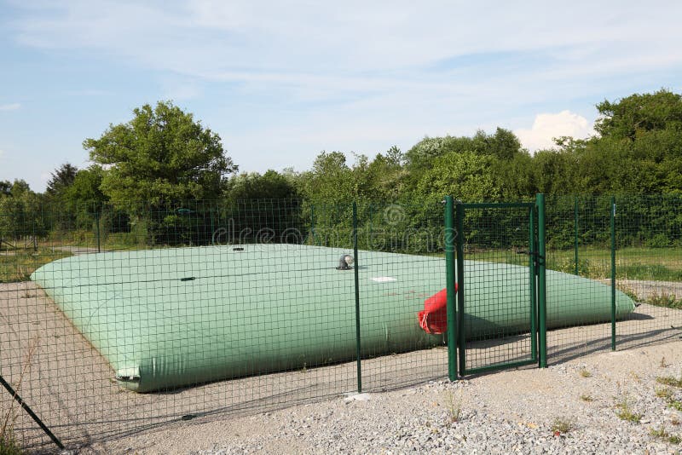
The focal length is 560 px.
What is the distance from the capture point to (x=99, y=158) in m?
33.2

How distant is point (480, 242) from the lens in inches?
315

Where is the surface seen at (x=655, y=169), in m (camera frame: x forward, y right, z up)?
(23.92, 13.51, 2.47)

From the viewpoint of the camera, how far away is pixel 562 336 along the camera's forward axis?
28.1ft

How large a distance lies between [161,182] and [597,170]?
889 inches

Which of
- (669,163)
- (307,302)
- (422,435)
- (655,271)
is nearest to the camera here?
(422,435)

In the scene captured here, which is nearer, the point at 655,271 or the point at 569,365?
the point at 569,365

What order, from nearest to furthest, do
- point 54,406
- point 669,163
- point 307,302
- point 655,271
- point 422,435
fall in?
point 422,435 < point 54,406 < point 307,302 < point 655,271 < point 669,163

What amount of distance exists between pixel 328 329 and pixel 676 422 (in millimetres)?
3886

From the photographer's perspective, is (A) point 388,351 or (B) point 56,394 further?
(A) point 388,351

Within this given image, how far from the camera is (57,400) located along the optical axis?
20.0 ft

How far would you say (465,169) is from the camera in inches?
998

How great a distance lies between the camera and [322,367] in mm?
7184

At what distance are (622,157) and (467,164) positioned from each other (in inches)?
259

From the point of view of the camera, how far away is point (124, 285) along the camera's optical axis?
28.5 feet

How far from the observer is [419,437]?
4.71 meters

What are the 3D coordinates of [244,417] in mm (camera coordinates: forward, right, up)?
(5379, -935, -1834)

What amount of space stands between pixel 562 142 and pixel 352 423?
4117 centimetres

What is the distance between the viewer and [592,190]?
77.3ft

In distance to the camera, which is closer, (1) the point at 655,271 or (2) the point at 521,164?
(1) the point at 655,271

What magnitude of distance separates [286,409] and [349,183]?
70.3 feet

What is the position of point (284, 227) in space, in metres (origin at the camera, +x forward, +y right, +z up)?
(9.01, -0.92, -0.01)

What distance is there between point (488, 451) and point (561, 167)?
2203cm
